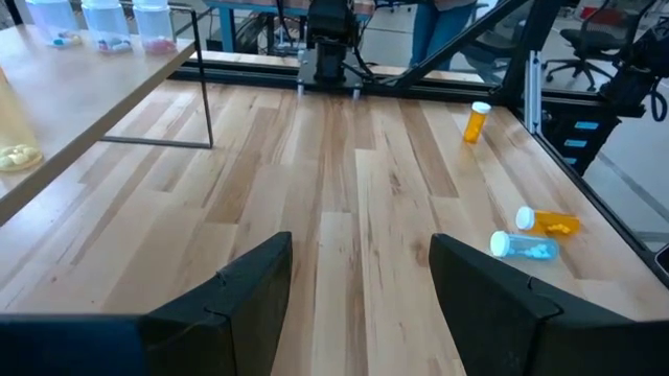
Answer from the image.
Query: Range to the point at (621, 240) (mm)? Reply in plain English.
Result: Somewhere near 391 mm.
Query: Looking at this photo, what's the depth of the point at (64, 101) (mm)? Reply in plain English.
Result: Close to 247 mm.
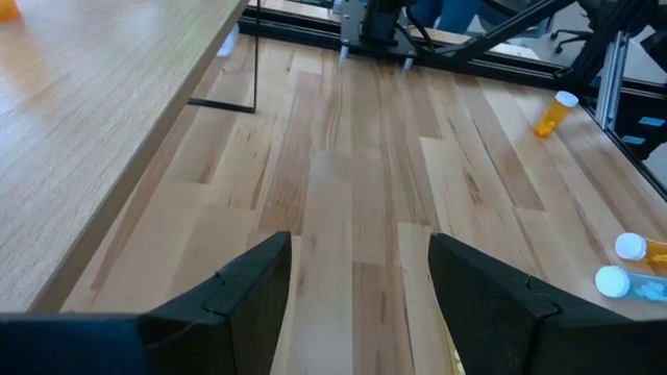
Query: Range to the point at (201, 98) (mm)? Reply in plain English.
Result: Somewhere near 400 mm.
Query: Looking at this photo, what's the depth of the point at (348, 123) (mm)? Reply in plain English.
Result: Close to 416 mm.
